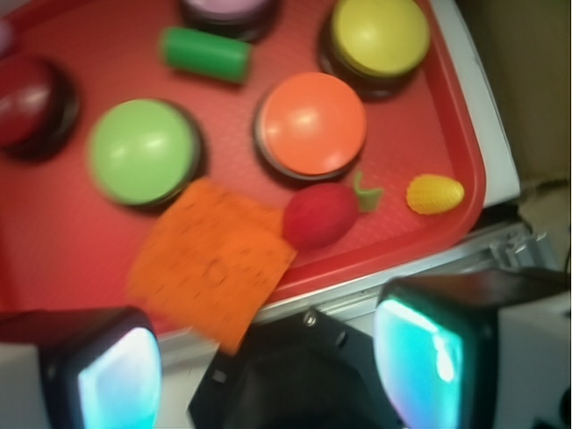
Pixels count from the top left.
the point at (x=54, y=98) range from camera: 20 cm
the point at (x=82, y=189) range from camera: 23 cm
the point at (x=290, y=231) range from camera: 21 cm
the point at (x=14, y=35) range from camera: 22 cm
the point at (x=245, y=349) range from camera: 21 cm
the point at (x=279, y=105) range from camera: 20 cm
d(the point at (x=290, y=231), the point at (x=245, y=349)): 9 cm
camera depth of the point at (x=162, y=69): 23 cm
